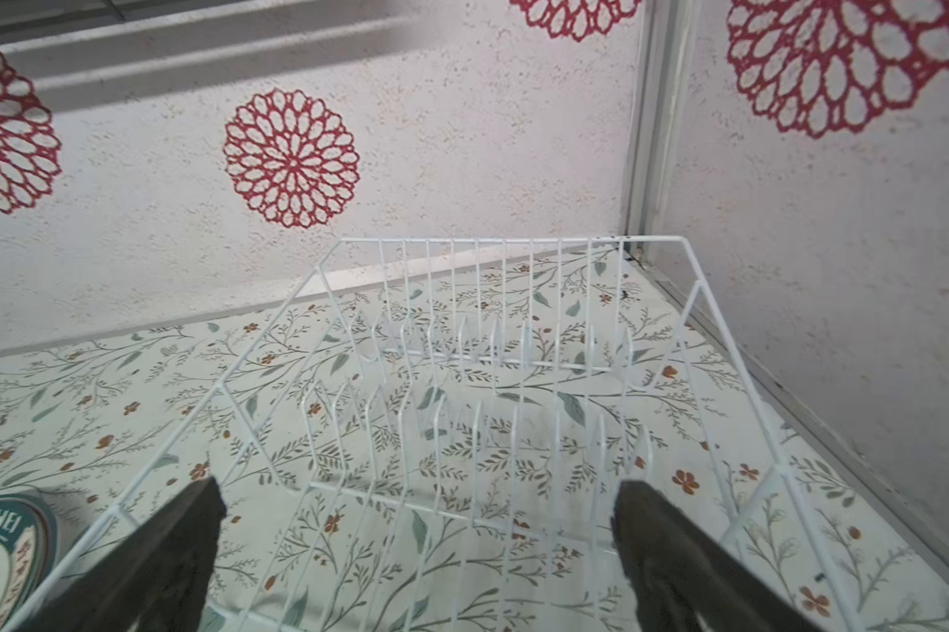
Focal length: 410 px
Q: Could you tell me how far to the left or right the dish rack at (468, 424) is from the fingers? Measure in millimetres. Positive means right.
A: +45
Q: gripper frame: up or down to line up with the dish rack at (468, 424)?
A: down
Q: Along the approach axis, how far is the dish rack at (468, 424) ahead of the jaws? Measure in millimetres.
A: 207
